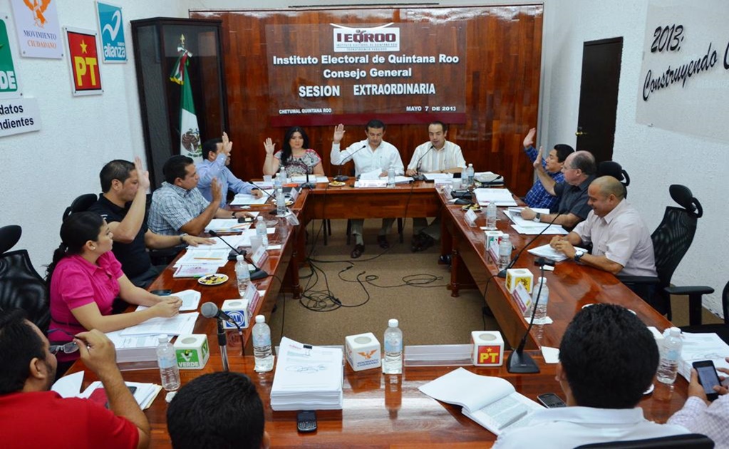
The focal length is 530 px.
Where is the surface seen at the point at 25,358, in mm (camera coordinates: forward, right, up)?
(1185, -762, -302)

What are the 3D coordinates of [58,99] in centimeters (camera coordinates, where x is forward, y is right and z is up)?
(350, -203, 83)

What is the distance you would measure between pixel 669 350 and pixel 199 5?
20.3ft

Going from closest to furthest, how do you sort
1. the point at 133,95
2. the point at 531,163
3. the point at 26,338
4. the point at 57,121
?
the point at 26,338 → the point at 57,121 → the point at 133,95 → the point at 531,163

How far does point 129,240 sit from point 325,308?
4.71 feet

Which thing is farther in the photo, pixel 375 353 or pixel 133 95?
pixel 133 95

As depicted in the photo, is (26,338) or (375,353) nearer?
(26,338)

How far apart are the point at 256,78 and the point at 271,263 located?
3.51 m

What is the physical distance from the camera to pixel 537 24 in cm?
555

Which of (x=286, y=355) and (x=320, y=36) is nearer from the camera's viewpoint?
(x=286, y=355)

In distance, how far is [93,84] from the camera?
4043 mm

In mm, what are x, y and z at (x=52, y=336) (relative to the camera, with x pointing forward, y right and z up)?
(1990, -1179, -421)

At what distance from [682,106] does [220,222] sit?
326 cm

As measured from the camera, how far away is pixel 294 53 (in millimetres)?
5598

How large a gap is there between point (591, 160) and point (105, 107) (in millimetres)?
3659

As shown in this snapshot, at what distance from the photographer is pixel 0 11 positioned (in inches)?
115

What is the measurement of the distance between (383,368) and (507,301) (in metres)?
0.81

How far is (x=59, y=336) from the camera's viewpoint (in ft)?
6.54

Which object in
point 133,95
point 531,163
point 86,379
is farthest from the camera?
point 531,163

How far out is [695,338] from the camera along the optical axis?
1.73m

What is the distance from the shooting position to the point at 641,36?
14.0 ft

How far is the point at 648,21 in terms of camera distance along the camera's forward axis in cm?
416

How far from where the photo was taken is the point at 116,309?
237 centimetres
